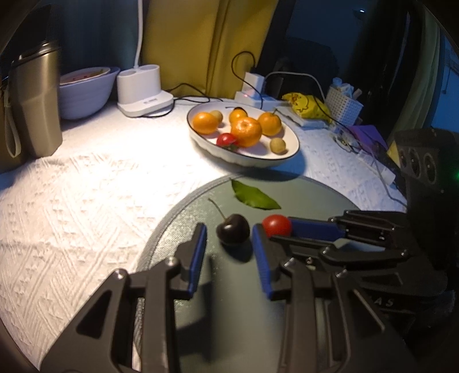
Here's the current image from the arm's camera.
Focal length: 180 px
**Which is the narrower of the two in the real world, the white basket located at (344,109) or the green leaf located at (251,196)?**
green leaf

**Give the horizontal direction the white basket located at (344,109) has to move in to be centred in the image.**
left

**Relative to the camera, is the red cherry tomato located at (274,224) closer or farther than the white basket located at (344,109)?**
closer

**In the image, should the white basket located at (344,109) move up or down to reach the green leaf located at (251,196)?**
down

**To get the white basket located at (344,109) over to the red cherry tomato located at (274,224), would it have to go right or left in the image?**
left

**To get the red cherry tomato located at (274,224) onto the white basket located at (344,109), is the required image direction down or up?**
up

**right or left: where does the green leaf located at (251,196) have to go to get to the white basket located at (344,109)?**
right

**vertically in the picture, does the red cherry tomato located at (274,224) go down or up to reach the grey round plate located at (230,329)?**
down

